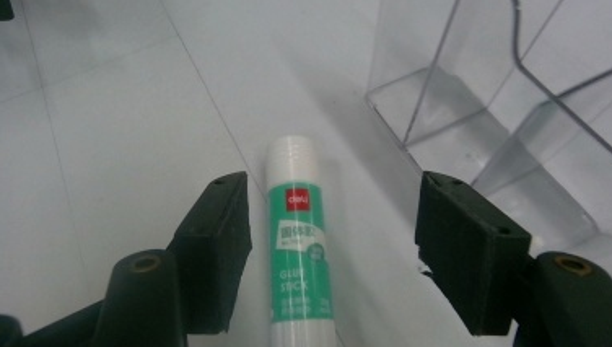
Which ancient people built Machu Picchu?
The Inca built Machu Picchu in the fifteenth century.
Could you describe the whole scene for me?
Two black gripper fingers reach in from the bottom of the view, on either side of a glue stick with a green label and white ends. The surface beneath is pale, with thin dark lines running across it. A clear, open plastic container stands at the upper right.
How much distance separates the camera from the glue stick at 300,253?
~13.7 cm
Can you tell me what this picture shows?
A white and green glue stick lies on a pale surface between two black gripper fingers, with a clear plastic container nearby.
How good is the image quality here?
It is a bit soft and dim, but the main objects are easy to make out.
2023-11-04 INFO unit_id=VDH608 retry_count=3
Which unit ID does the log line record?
VDH608
